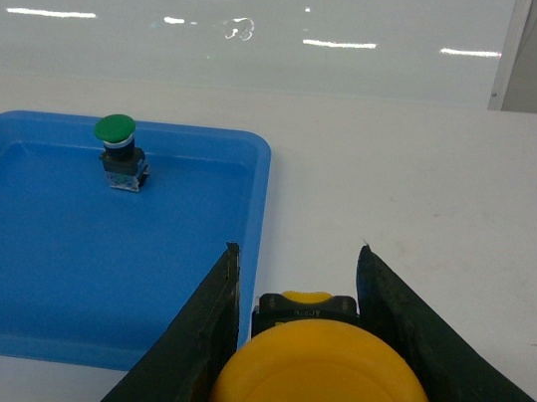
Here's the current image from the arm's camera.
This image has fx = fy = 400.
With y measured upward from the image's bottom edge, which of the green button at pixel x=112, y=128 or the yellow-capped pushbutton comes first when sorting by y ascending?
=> the yellow-capped pushbutton
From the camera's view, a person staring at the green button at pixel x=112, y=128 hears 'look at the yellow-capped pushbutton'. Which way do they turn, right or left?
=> right
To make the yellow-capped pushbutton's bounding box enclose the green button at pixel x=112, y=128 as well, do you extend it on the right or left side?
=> left
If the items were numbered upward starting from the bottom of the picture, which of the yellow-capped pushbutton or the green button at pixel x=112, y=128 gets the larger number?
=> the green button
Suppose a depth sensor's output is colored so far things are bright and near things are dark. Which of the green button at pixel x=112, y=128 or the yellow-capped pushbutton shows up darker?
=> the yellow-capped pushbutton
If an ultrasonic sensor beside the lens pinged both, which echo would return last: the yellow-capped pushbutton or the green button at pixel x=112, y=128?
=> the green button
